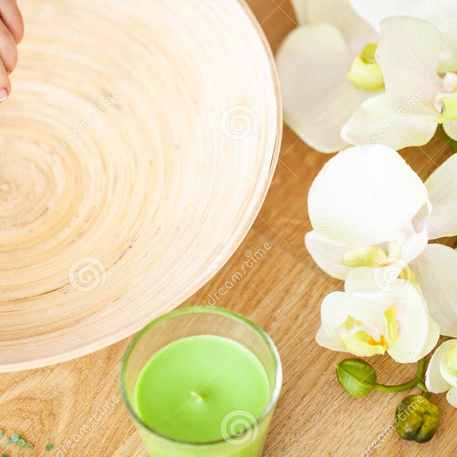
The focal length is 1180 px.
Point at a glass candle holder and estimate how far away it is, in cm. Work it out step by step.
Location: (202, 384)
Opposite edges: (122, 362), (275, 404)
Apparent span = √((275 - 122)² + (404 - 362)²) = 159 px
Physical span ≈ 7.2 cm
Distance = focal length × physical span / apparent span = 1180 × 7.2 / 159 = 53.4 cm
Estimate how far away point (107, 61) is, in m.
0.656
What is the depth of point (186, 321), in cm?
53.5
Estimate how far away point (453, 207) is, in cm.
55.3
